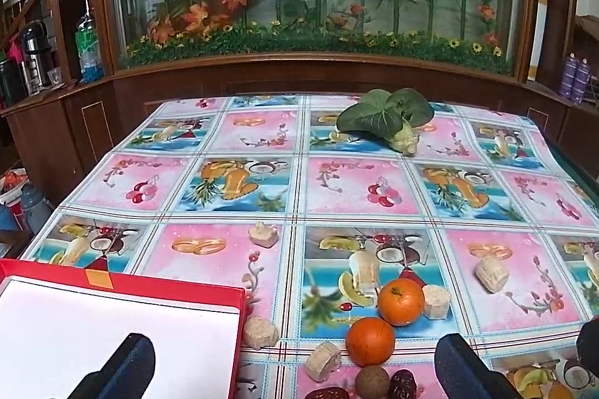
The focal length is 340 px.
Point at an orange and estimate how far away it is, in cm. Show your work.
Pixel: (370, 340)
Edges: (345, 341), (395, 341)
Size in pixels = 395 - 345 = 50 px
Physical size: about 3.2 cm
Distance from the camera = focal length * physical size / size in pixels = 340 * 3.2 / 50 = 21.8 cm
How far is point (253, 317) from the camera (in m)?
0.25
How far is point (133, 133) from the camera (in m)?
0.52
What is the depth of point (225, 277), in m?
0.28
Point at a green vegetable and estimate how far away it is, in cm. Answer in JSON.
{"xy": [385, 114], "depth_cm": 44.3}
